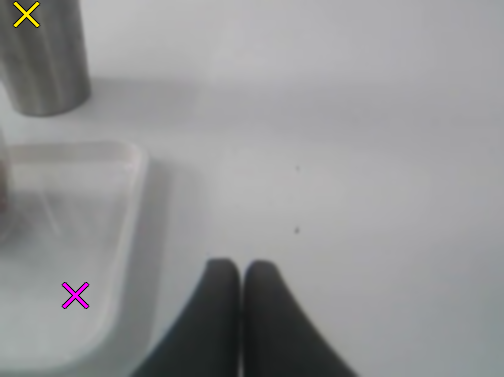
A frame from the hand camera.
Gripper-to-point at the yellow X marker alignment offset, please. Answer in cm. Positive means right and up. [-13.9, 2.2]
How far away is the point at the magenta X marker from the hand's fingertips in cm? 22.5
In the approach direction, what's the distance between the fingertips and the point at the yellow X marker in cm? 32.5
